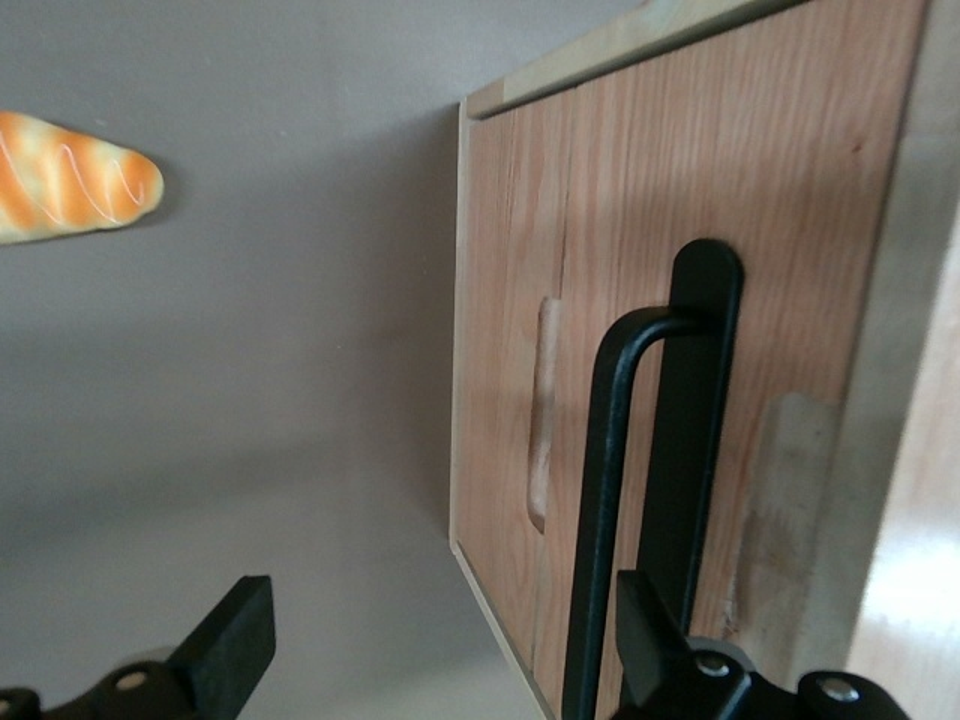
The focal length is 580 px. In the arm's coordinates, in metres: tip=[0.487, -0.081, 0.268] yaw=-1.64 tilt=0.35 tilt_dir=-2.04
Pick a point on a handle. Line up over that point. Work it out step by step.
Handle: pixel (548, 330)
Going straight down, the gripper lands at: (341, 339)
Gap right in the image ≈ 0.086 m
Gap up in the image ≈ 0.031 m
Image right, in the arm's axes = (cos(yaw), sin(yaw)) = (cos(-1.64), sin(-1.64)) = (-0.069, -0.998)
Image up, in the arm's axes = (-sin(yaw), cos(yaw)) = (0.998, -0.069)
Move = gap right × image right + gap up × image up = 0.086 × (-0.069, -0.998) + 0.031 × (0.998, -0.069) = (0.025, -0.088) m
New position = tip + move = (0.487, -0.081) + (0.025, -0.088) = (0.512, -0.169) m
Distance to move = √(0.025² + (-0.088)²) = 0.091 m
Lined up before moving (within 0.02 m)? 0.091 ≥ 0.02, so no
